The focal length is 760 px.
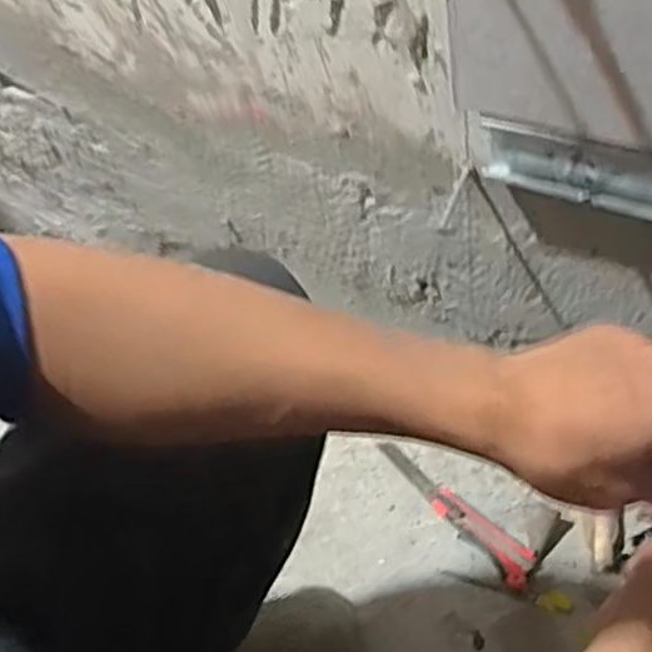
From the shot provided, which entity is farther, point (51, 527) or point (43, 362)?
point (51, 527)

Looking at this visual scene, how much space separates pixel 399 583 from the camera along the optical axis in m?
0.69

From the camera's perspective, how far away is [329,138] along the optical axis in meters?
0.60

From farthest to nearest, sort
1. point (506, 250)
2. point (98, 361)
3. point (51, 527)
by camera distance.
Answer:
point (506, 250)
point (51, 527)
point (98, 361)

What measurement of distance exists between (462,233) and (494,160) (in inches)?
3.08

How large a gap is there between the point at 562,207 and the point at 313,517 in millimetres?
409

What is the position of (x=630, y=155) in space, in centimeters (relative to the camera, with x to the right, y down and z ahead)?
(18.7, -10.0, 47.8)

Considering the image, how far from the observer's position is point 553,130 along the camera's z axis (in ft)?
1.53

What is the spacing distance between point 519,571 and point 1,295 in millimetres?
507

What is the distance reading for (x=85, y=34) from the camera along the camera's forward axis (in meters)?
0.65

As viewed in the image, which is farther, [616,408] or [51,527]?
[51,527]

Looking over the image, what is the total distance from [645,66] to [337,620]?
0.47 metres

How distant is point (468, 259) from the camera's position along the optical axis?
1.979ft

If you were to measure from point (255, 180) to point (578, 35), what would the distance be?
0.31 meters

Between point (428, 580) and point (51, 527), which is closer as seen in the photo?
point (51, 527)

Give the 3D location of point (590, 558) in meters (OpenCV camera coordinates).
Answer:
(0.247, 0.215, 0.661)

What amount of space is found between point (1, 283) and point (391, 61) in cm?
29.7

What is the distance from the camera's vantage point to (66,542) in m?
0.39

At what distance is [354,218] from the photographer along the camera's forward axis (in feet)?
2.09

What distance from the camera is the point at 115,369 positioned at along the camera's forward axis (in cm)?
31.8

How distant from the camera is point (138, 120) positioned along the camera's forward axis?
68.8cm

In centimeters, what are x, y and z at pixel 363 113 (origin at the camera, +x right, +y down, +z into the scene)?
(3.1, -13.4, 56.5)

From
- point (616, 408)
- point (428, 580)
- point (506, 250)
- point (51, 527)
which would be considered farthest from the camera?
point (428, 580)
